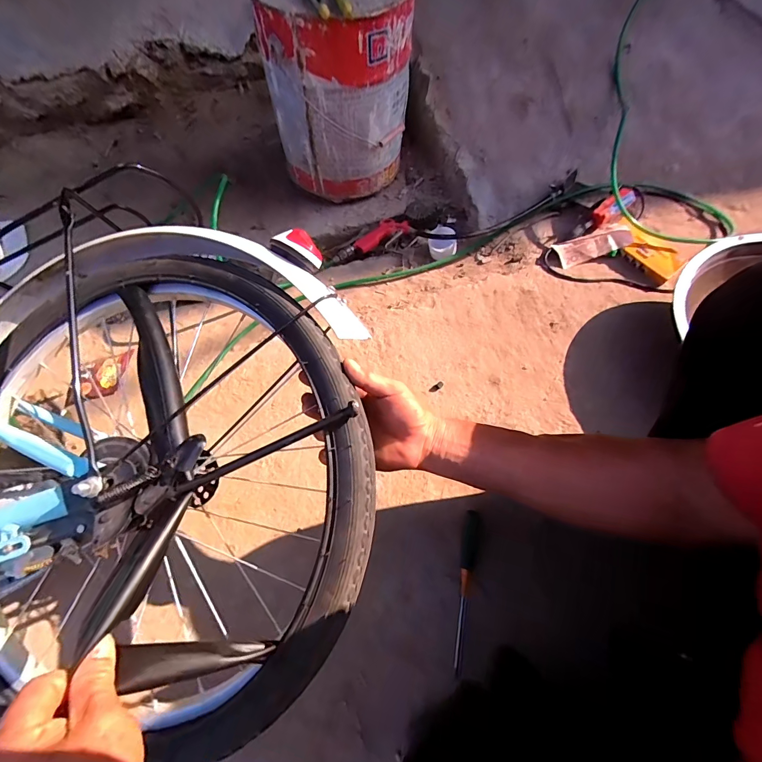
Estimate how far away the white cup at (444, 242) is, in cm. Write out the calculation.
Opposite edges: (439, 224), (439, 260)
Actual size ≈ 7.8 cm
Size in the image = 260 - 224 = 36 px
Focal length ≈ 380 px
Distance = focal length * actual size / size in the image = 380 * 7.8 / 36 = 82.3 cm
